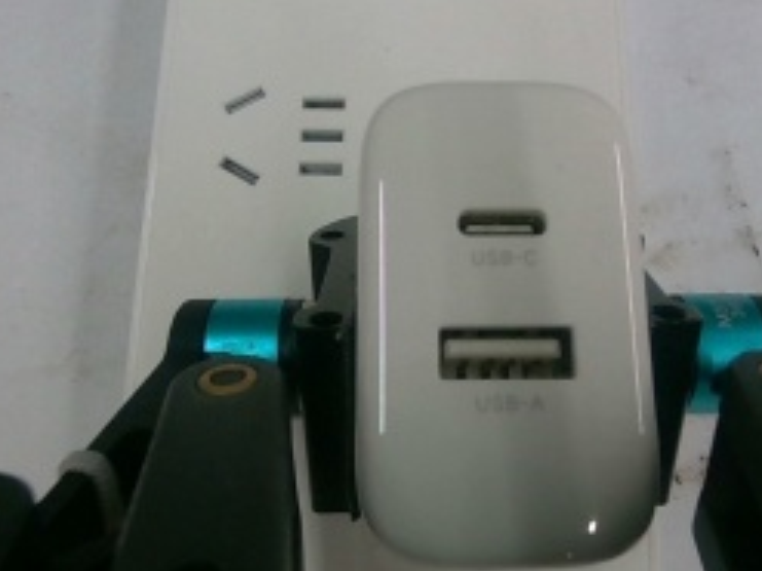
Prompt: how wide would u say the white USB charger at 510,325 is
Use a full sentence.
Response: The width of the white USB charger at 510,325 is 34mm.

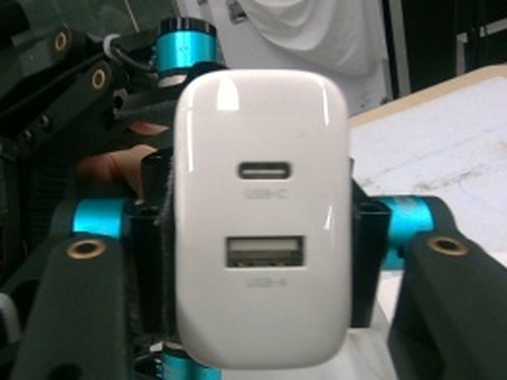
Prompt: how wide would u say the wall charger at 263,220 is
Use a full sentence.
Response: The width of the wall charger at 263,220 is 34mm.

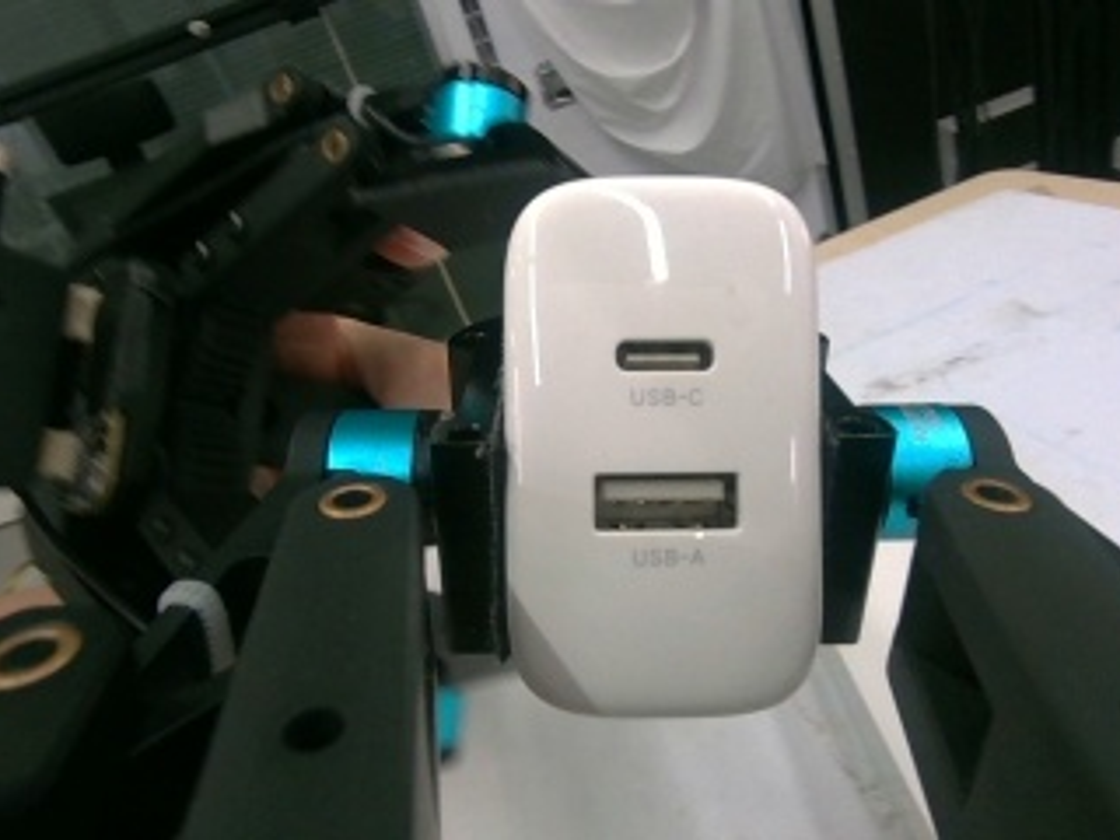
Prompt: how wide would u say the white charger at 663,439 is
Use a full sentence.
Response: The width of the white charger at 663,439 is 35mm.

